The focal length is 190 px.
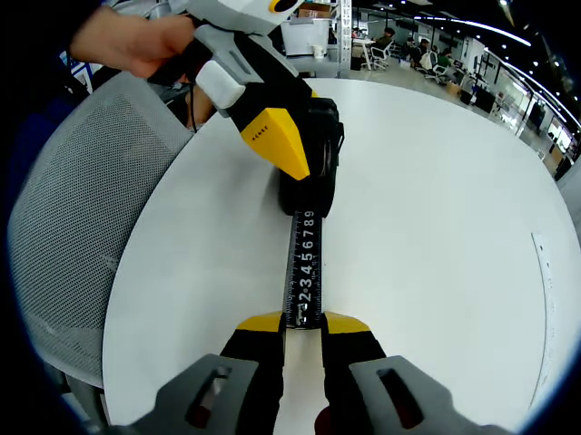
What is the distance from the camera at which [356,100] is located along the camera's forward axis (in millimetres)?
304

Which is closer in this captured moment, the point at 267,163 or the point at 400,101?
the point at 267,163

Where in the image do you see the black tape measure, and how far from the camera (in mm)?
(313, 162), 129 mm

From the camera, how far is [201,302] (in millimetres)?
135

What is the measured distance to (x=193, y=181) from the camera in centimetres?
21.2

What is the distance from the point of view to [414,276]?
0.132m

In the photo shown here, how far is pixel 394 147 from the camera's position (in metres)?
0.219

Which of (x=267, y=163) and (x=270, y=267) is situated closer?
(x=270, y=267)

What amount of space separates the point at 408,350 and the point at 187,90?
4.368ft

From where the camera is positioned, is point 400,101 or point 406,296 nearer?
point 406,296

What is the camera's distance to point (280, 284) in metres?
0.140

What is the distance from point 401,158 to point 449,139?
15.1 centimetres

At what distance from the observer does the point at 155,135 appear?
0.748ft

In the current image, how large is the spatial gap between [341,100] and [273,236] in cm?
30.1

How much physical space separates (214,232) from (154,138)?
0.730 ft

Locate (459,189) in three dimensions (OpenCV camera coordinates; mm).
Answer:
(201, -41, 175)

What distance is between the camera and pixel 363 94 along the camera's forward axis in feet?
1.058

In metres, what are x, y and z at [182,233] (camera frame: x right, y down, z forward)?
(-0.119, 0.011, 0.172)
